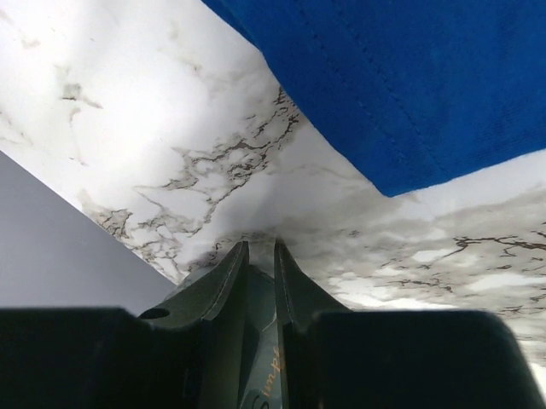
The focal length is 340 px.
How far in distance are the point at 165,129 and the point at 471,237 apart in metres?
0.111

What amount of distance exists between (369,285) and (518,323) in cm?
5.8

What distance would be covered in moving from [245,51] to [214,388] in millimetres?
82

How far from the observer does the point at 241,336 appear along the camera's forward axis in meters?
0.111

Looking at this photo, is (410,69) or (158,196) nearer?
(410,69)

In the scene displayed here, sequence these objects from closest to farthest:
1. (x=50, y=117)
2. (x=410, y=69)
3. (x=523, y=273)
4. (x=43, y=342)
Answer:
(x=43, y=342)
(x=410, y=69)
(x=523, y=273)
(x=50, y=117)

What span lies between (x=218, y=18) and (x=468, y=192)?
84mm

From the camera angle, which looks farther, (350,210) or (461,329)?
(350,210)

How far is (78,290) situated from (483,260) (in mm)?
227

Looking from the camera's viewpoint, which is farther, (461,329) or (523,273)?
(523,273)

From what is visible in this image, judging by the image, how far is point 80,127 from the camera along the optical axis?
0.138m

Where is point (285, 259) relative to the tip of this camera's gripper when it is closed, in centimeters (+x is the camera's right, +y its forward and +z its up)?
(1.0, -3.0, 0.1)

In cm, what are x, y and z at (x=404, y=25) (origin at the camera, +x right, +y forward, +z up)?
(2.6, 6.6, 3.7)

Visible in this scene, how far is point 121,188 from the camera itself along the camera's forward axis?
0.161 metres

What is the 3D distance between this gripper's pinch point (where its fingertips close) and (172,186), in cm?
4.8

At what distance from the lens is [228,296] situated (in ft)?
0.282

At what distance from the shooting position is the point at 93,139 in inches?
5.54

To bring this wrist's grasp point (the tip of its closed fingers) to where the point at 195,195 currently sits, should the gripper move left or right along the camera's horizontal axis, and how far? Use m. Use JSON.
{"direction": "left", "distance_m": 0.028}

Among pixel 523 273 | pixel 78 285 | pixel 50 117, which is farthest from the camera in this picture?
pixel 78 285

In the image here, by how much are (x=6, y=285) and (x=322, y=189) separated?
19.3cm

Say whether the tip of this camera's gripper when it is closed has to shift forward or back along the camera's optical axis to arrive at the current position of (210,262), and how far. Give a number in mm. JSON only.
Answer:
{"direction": "forward", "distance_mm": 34}

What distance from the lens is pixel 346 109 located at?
3.27 inches

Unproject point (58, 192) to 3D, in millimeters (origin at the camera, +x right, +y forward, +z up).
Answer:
(-124, 189, 9)

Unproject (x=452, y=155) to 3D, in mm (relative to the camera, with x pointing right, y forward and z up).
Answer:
(44, 83, 13)

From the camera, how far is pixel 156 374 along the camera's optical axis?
46 mm

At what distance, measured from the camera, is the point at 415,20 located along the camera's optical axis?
0.214 feet

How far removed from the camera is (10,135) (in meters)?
0.162
